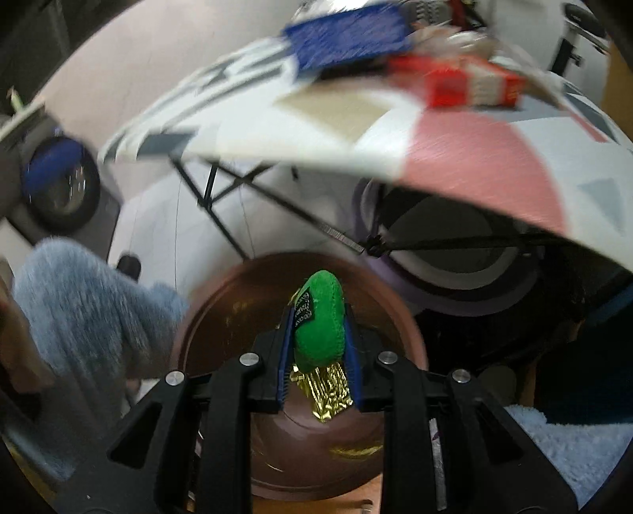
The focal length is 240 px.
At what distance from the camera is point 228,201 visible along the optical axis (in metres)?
0.876

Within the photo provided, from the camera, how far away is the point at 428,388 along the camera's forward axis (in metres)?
0.065

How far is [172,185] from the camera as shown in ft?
3.474

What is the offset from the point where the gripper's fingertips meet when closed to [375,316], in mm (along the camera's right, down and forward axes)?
(62, 31, 121)

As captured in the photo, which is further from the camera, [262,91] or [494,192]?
[262,91]

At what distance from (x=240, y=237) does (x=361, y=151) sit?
713 millimetres

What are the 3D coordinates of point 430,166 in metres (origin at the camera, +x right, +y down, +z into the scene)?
(0.049, -0.038, 0.093)

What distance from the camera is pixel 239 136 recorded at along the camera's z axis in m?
0.135

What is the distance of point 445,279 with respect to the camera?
1.132 feet

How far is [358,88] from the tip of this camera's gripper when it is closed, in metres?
0.152

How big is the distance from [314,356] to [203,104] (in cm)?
25.0

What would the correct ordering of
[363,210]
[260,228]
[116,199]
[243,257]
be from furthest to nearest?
[116,199] → [260,228] → [243,257] → [363,210]

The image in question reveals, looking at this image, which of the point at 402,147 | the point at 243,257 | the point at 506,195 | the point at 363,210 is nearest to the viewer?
the point at 506,195

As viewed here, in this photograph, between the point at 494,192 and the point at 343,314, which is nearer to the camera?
the point at 494,192

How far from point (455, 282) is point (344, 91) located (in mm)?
324

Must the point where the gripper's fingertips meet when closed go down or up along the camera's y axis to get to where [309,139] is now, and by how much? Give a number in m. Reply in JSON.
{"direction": "up", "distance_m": 0.095}

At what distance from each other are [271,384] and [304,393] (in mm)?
374

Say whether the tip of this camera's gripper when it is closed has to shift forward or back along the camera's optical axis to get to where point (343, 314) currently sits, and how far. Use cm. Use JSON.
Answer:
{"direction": "back", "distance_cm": 1.8}

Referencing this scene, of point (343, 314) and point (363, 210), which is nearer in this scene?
point (343, 314)

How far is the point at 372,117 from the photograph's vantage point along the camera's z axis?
0.112 meters

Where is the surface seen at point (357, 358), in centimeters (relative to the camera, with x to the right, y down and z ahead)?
(1.4, 3.7, 8.0)

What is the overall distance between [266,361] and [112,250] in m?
1.322

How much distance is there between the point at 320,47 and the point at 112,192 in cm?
152.8

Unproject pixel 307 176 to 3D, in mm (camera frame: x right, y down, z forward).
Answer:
(-31, -276, 846)

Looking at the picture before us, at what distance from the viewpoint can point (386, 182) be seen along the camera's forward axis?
0.332 ft

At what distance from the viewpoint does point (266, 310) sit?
326mm

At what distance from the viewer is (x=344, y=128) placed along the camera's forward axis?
0.112m
